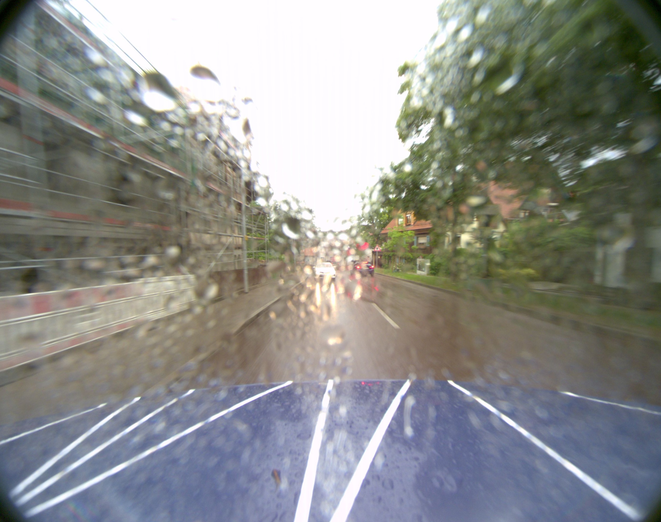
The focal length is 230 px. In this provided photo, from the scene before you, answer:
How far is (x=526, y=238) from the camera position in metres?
16.9

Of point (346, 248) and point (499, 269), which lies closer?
point (499, 269)

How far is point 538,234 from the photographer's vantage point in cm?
1624

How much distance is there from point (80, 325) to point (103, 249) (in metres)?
2.57

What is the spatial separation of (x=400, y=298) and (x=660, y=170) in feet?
29.5

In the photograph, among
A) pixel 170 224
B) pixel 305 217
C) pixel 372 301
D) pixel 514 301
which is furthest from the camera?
pixel 305 217

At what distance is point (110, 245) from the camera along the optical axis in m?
8.31

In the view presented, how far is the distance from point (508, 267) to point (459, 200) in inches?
403

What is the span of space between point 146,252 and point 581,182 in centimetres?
1698

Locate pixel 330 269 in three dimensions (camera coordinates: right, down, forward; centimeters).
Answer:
(-7, 48, 1925)

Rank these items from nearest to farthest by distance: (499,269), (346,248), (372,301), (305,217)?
(372,301), (499,269), (305,217), (346,248)

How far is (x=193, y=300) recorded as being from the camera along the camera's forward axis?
697cm

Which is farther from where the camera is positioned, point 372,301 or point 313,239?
point 313,239

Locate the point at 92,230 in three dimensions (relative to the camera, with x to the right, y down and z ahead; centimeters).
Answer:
(-768, -106, 746)

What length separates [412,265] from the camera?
27039mm

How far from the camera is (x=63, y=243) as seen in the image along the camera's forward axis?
6.90 m

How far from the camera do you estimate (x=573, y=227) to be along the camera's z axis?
1989 centimetres

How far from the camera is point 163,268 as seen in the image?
10.4 metres

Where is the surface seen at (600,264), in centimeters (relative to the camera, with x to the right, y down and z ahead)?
(1456, 6, 1259)

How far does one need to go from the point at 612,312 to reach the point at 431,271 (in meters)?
17.1

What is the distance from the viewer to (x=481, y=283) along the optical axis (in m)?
8.78

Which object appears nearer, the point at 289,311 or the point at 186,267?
the point at 289,311

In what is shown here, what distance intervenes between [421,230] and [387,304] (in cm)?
2081
